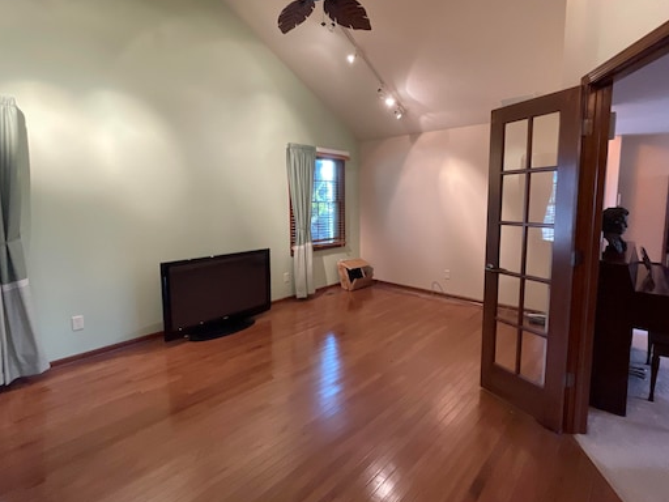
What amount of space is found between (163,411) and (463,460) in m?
1.95

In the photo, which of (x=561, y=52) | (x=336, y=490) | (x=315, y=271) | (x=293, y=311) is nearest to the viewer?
(x=336, y=490)

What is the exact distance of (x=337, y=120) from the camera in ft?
17.7

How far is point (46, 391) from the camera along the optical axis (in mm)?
2828

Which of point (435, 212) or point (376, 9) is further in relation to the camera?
point (435, 212)

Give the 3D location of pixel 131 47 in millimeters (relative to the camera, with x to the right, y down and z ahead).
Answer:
(-1876, -1903, 3321)

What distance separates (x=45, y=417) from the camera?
250cm

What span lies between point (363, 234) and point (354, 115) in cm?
195

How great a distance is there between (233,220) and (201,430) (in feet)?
8.25

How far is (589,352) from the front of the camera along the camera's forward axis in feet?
6.71

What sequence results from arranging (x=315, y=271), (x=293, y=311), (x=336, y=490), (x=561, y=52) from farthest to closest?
(x=315, y=271), (x=293, y=311), (x=561, y=52), (x=336, y=490)

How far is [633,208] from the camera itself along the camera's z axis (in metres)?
4.92

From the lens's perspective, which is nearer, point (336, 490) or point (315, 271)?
point (336, 490)

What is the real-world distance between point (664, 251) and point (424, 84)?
422 centimetres

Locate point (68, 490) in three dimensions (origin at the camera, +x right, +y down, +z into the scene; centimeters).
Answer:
(-131, 118, 189)

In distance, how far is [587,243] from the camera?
75.4 inches

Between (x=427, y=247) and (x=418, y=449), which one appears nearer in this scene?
(x=418, y=449)

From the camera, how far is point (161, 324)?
3.80 meters

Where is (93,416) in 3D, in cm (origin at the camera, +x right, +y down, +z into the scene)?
(-158, 109, 249)

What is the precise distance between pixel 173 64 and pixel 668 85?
4.45 m

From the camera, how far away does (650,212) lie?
15.7 feet

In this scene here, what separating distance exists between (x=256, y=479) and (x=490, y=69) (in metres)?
3.93

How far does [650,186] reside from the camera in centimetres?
474
